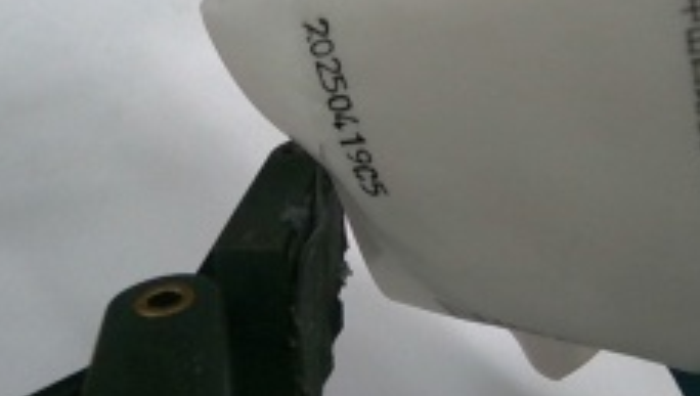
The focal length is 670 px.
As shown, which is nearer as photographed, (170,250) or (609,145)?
(609,145)

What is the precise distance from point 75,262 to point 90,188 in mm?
28

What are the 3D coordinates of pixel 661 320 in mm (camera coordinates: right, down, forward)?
(32, 13, 67)

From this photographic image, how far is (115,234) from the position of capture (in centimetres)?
19.1

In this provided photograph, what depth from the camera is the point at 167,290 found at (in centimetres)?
7.6

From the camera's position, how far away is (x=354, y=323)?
16.5 cm

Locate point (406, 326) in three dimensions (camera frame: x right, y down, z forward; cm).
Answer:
(1.4, 3.1, 16.4)

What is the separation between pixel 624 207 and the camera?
61 mm

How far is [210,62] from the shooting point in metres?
0.247

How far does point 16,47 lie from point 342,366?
0.611 feet

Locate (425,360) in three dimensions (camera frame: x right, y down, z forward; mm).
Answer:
(18, 37, 157)

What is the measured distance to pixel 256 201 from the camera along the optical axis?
87 millimetres

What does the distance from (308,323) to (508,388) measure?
0.083 m

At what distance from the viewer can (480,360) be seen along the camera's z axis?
0.510 feet

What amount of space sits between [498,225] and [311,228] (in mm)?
25

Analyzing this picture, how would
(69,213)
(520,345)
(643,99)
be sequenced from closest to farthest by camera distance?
(643,99) → (520,345) → (69,213)

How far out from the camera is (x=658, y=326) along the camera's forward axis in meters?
0.067

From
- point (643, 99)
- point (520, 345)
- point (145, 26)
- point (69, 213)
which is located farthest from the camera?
point (145, 26)

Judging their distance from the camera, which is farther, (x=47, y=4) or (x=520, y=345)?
(x=47, y=4)

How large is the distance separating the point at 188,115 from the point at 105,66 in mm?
46

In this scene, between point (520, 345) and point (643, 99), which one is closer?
point (643, 99)

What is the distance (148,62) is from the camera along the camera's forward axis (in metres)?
0.249

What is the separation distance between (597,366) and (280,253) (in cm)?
10.4
